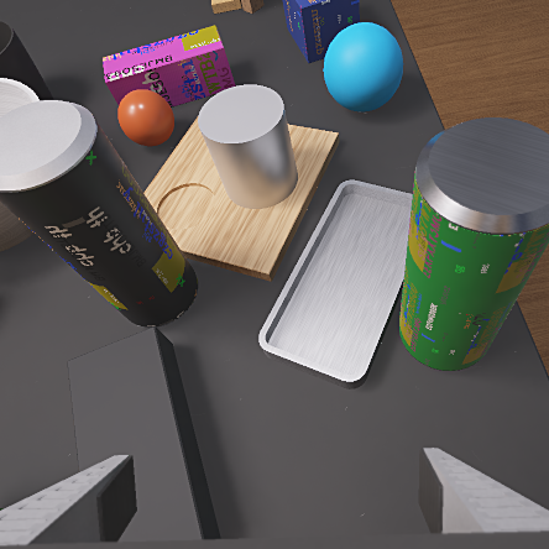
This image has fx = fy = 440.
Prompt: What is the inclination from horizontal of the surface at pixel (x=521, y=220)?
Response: Around 44 deg.

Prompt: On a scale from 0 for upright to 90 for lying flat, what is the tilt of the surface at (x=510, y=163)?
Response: Around 90 deg.

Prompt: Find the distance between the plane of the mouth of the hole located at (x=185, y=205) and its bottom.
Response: Around 0.3 centimetres.

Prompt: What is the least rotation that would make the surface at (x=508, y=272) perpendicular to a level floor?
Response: Around 0 deg.

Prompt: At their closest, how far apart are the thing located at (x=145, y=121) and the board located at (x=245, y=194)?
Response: Around 1.1 centimetres.

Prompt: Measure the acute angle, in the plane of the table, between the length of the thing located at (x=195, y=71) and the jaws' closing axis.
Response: Around 16 deg.

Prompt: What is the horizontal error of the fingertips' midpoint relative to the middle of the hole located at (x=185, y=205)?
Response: Around 22.5 centimetres.

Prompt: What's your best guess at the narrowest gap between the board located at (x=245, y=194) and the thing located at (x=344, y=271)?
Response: Around 1.6 centimetres.

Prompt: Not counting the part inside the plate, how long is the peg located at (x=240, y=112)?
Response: Around 5.9 centimetres.

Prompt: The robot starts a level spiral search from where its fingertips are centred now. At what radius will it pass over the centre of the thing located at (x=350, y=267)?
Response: Around 13.8 centimetres.

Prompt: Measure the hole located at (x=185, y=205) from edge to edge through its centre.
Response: Around 4.4 centimetres.

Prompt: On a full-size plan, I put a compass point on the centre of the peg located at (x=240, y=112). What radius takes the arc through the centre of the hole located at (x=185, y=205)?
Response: Around 5.8 centimetres.

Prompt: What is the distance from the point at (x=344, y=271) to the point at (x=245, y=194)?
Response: Around 8.7 centimetres.

